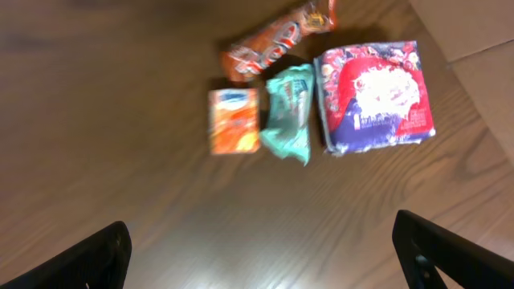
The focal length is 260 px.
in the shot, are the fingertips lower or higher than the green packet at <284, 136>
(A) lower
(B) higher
A
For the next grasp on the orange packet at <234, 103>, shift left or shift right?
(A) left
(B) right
A
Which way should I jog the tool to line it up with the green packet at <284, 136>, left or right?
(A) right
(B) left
A
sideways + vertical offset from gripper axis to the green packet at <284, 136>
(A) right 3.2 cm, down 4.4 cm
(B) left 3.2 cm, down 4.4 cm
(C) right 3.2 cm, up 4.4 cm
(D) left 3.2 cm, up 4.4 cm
A
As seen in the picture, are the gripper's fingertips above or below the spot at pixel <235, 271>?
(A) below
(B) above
B
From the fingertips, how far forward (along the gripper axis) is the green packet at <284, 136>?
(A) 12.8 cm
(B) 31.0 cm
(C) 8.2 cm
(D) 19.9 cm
D
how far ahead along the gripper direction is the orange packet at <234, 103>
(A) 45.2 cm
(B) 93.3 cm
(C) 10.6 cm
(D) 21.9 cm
D
